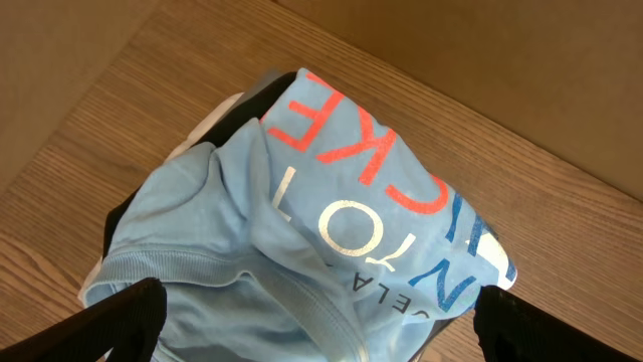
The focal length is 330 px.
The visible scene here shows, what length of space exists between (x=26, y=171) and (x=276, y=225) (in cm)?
32.5

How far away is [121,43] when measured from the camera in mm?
377

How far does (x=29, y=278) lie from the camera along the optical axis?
1.056 ft

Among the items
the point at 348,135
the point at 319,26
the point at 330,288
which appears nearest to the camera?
the point at 330,288

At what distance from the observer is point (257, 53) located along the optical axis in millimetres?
381

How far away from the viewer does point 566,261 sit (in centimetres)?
34.5

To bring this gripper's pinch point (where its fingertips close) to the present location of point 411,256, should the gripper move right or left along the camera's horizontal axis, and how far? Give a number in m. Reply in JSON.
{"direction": "right", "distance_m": 0.057}

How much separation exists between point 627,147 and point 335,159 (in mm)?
298

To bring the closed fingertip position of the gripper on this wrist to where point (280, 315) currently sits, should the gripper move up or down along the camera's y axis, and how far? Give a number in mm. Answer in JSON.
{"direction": "down", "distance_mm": 46}

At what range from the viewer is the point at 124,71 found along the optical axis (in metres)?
0.371

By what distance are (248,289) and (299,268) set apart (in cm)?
3.6

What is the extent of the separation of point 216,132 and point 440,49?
229mm

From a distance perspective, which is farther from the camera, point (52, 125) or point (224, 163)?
point (52, 125)

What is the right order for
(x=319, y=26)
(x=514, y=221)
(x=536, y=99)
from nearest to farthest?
(x=536, y=99) < (x=514, y=221) < (x=319, y=26)

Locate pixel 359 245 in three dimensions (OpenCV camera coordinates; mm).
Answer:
(22, 39, 198)

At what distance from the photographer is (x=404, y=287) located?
0.708ft

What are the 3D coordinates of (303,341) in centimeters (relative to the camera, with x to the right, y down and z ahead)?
(-1.1, 9.4, 19.1)

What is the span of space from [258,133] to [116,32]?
0.977 ft

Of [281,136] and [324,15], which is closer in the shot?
[281,136]

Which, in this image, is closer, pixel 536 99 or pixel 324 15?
pixel 536 99

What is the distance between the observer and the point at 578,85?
27.4 cm

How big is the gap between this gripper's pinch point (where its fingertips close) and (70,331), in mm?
58

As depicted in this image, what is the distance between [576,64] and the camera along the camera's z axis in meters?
0.258

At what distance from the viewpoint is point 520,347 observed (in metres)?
0.075

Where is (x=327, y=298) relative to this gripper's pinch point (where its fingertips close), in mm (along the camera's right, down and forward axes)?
(4, 31, 87)

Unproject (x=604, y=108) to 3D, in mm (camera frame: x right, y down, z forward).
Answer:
(245, -64, 280)

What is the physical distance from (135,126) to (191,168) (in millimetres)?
201
